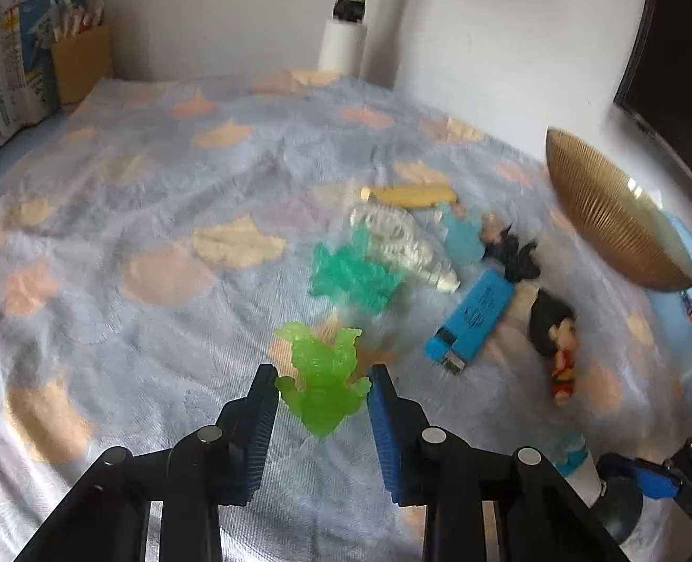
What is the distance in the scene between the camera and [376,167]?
269mm

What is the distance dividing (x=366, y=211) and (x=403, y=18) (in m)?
0.313

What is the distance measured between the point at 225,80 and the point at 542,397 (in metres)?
0.420

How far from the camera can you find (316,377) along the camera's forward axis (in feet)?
0.346

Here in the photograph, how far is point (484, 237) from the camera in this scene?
217 millimetres

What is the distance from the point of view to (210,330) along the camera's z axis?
5.58 inches

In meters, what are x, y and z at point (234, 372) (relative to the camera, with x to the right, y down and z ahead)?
(-0.048, 0.040, 0.131)

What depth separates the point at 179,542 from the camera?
1.36 inches

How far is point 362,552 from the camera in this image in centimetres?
9.1

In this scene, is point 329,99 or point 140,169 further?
point 329,99

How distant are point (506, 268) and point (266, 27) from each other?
0.406 m

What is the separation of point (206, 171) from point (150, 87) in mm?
241

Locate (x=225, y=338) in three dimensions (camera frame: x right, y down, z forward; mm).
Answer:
(-56, 26, 141)

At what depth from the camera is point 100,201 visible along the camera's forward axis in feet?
0.597

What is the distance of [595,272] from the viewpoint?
253 millimetres

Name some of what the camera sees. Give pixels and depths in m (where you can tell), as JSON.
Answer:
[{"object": "teal toy", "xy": [355, 276], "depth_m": 0.164}, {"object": "dark screen", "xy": [682, 55]}, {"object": "yellow stick", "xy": [413, 194], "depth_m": 0.234}, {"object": "white pole", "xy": [350, 8]}, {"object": "bright green translucent toy", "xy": [324, 379], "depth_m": 0.105}, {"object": "pencil box", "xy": [83, 67], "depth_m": 0.263}]

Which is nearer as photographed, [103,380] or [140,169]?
[103,380]

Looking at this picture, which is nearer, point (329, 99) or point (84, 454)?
point (84, 454)
